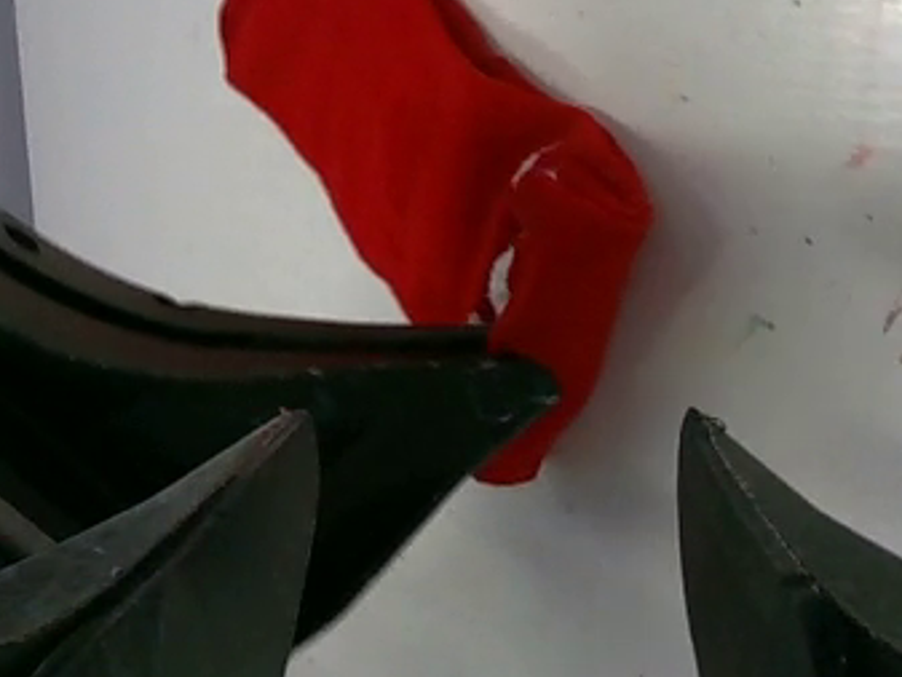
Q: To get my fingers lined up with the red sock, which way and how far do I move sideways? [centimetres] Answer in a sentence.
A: The side-to-side move that centers the gripper on the red sock is 1.5 cm to the left.
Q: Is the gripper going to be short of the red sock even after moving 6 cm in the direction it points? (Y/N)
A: Y
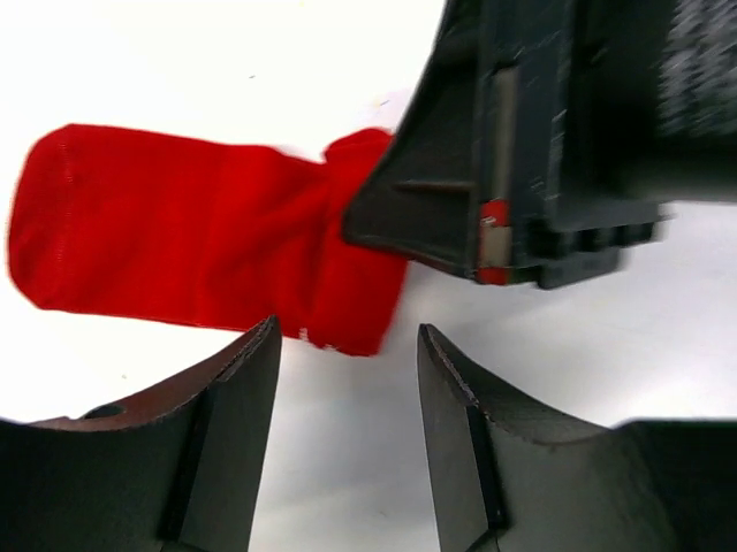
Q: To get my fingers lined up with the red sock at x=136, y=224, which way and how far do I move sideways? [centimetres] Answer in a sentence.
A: The side-to-side move that centers the gripper on the red sock is 9.1 cm to the left.
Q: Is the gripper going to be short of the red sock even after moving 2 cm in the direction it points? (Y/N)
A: Y
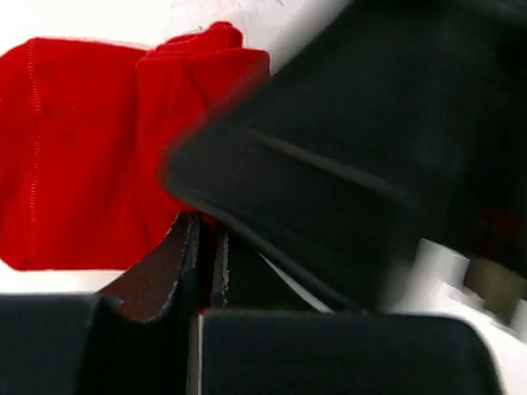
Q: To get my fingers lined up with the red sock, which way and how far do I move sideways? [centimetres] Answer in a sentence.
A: The side-to-side move that centers the gripper on the red sock is 4.7 cm to the left.
